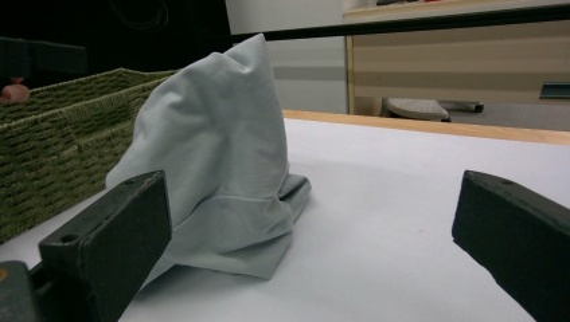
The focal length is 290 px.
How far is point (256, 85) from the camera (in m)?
0.226
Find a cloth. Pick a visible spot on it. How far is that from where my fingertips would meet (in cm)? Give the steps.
Where the fingertips would meet: pixel (307, 177), depth ≈ 11.2 cm
Cloth: pixel (209, 137), depth ≈ 23.3 cm
Forward = object depth − fingertip depth = 23.3 − 11.2 = 12.1 cm
Right of the fingertips ≈ -6.9 cm
Down from the fingertips ≈ -2.5 cm
Total distance = √(forward² + right² + down²) = √(12.1² + (-6.9)² + (-2.5)²) = 14.2 cm
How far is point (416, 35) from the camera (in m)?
1.307
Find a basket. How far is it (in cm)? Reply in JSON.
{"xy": [66, 130], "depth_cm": 36.5}
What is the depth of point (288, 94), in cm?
178.8
